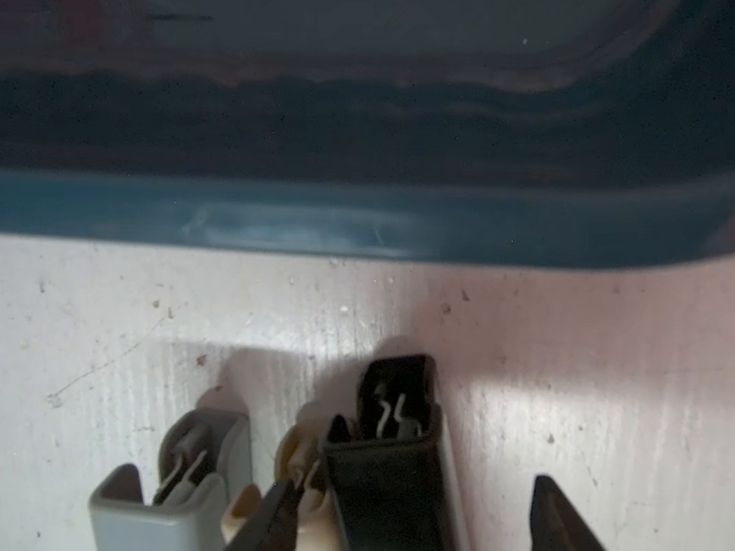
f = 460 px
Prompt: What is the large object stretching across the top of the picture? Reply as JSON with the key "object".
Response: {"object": "dark blue tray or container"}

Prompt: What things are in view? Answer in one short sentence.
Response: There is a dark blue container, three small plastic pieces in grey, beige and black with metal strips inside, and dark gripper tips.

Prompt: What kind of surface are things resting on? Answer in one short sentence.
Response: They are on a pale, whitish surface with faint streaks and small specks of dirt.

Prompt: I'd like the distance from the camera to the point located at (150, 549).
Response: 12.3 cm.

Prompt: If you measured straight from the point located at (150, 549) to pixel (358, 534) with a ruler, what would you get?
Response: 5.2 cm.

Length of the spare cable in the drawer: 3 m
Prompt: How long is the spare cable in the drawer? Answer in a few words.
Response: 3 m

